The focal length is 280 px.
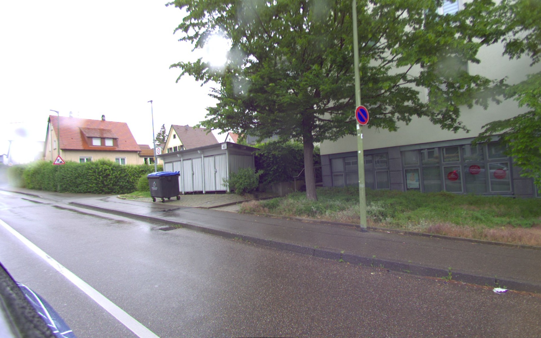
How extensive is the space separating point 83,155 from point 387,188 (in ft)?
134

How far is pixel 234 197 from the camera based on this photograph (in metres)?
12.0

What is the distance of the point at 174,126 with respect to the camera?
55323 millimetres

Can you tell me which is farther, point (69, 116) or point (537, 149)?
point (69, 116)

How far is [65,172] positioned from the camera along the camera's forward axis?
2107 centimetres

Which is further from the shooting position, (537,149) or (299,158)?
(299,158)

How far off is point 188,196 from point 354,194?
8.36 metres

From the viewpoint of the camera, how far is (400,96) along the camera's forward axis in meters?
7.55

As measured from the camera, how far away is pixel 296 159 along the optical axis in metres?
14.6

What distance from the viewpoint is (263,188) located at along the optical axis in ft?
46.0

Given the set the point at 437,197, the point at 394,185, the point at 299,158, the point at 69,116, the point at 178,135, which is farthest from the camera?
the point at 178,135

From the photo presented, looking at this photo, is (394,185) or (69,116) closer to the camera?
(394,185)

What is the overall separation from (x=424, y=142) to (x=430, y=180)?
150 cm

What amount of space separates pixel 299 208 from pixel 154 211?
5.35m

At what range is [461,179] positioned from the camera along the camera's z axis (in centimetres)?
1031

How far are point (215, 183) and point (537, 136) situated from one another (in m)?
10.9

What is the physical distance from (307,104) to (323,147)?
20.9ft

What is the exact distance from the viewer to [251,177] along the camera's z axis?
1210 centimetres

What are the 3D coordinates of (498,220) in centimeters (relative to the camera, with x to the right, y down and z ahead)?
(460, 101, 557)

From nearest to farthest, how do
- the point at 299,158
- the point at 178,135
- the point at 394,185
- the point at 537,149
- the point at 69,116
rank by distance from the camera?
the point at 537,149 → the point at 394,185 → the point at 299,158 → the point at 69,116 → the point at 178,135

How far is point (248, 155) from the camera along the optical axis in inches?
537

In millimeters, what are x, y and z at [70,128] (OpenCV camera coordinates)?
(-28174, -5606, 40515)

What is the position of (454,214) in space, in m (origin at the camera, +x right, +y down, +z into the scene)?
(4.23, 1.02, 6.33)
